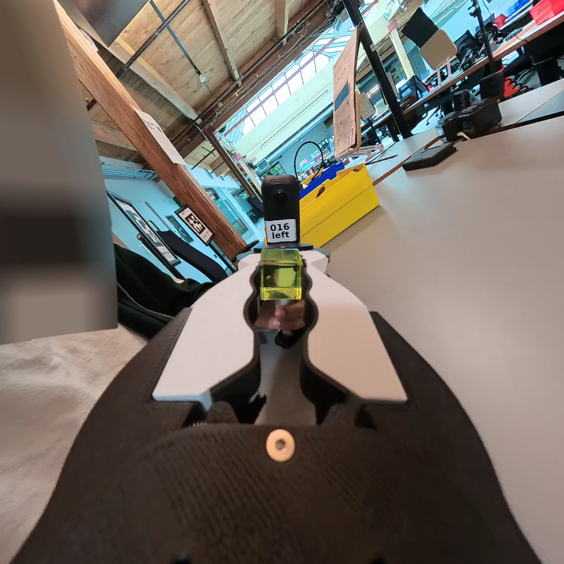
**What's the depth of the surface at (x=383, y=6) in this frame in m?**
4.92 m.

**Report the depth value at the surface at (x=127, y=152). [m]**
4.64 m.

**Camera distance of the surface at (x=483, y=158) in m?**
0.41 m.

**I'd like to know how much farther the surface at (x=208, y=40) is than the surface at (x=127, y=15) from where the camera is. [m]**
2.18 m.

